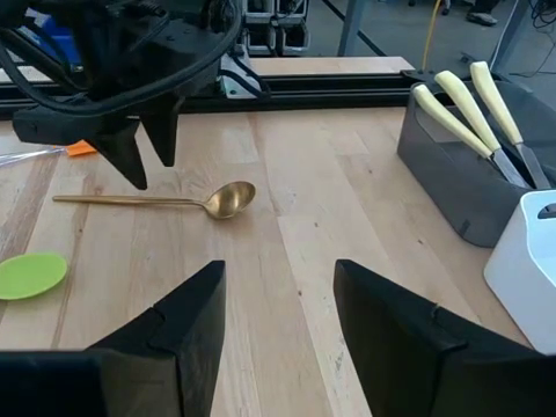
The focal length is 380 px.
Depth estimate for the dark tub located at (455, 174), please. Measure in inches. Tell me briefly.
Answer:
14.9 inches.
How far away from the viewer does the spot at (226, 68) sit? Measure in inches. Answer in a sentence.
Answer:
It's about 19.8 inches away.
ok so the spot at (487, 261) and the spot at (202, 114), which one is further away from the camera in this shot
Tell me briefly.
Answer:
Farther: the spot at (202, 114)
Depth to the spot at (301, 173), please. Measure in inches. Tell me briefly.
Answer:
17.2 inches, roughly.
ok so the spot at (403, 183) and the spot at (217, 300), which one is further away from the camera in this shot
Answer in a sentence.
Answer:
The spot at (403, 183) is the farther one.
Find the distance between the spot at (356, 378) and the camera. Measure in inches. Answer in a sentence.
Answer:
That's 10.6 inches.
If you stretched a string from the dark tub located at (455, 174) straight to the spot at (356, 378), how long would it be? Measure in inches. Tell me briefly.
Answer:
Roughly 8.7 inches in a straight line.
